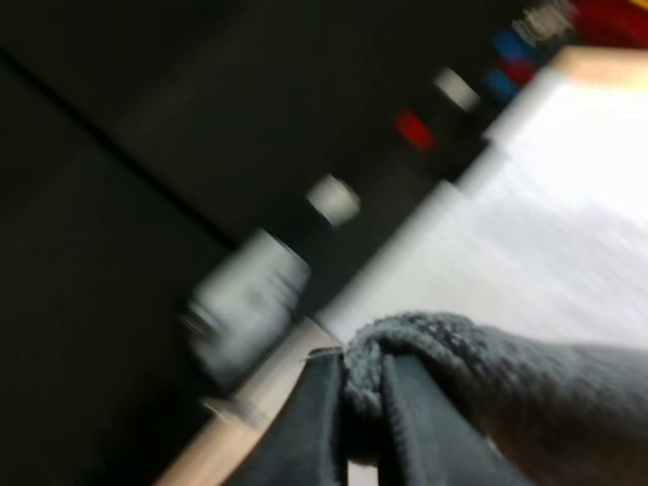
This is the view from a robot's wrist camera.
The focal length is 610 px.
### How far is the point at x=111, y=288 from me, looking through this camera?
60.9cm

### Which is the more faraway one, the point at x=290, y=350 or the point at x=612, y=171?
the point at x=290, y=350

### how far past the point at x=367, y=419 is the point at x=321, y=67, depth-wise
54.3cm

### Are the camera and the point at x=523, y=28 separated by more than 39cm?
yes

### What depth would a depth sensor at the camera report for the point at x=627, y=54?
62.5cm

